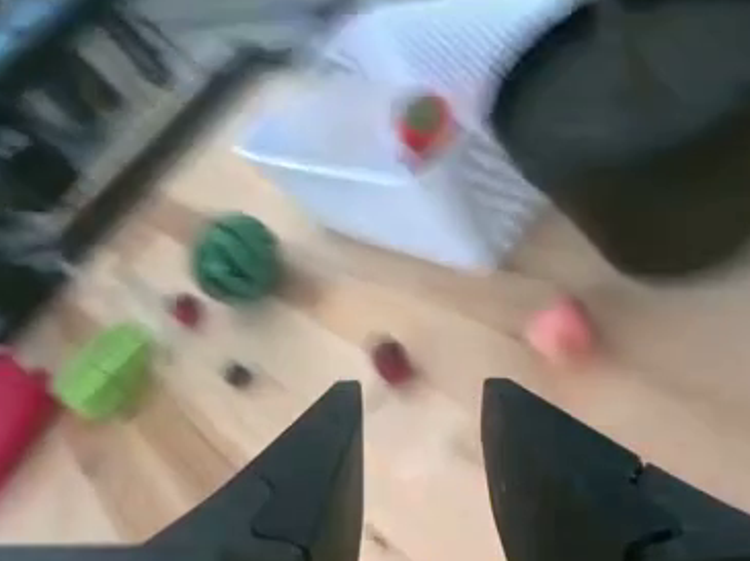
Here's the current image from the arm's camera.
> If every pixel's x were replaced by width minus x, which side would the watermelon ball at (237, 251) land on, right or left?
right
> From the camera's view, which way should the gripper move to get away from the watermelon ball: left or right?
right
